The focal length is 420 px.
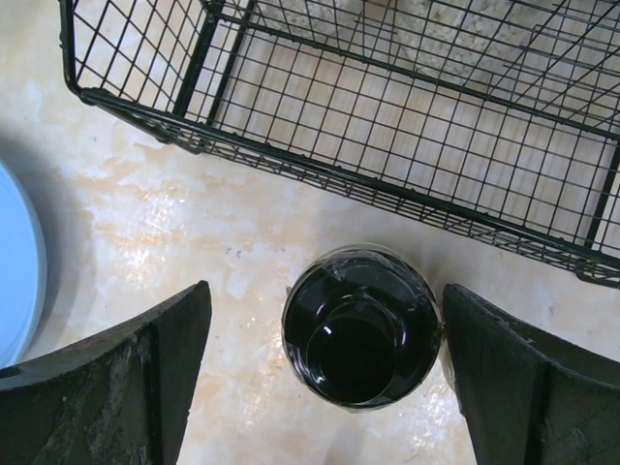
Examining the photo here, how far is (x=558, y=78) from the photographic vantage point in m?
0.24

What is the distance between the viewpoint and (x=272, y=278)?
0.26 m

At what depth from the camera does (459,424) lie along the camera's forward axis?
0.24 metres

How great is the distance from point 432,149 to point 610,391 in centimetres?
21.0

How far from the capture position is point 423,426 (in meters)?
0.25

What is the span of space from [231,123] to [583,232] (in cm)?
22.6

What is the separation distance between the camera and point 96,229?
280 mm

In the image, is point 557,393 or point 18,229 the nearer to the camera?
point 557,393

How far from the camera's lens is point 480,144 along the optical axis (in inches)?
9.77

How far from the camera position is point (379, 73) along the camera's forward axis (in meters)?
0.26

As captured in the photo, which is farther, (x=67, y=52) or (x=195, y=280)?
(x=195, y=280)

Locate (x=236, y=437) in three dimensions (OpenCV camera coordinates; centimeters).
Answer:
(-4.5, 12.8, 26.3)

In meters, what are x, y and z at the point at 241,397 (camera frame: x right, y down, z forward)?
(-0.042, 0.103, 0.263)

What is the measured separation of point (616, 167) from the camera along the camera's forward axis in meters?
0.24

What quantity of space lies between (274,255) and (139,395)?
0.557 feet

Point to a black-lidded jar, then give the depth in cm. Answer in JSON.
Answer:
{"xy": [361, 327], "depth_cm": 11.3}

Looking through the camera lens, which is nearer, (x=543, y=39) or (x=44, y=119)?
(x=543, y=39)

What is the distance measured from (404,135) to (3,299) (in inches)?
10.92
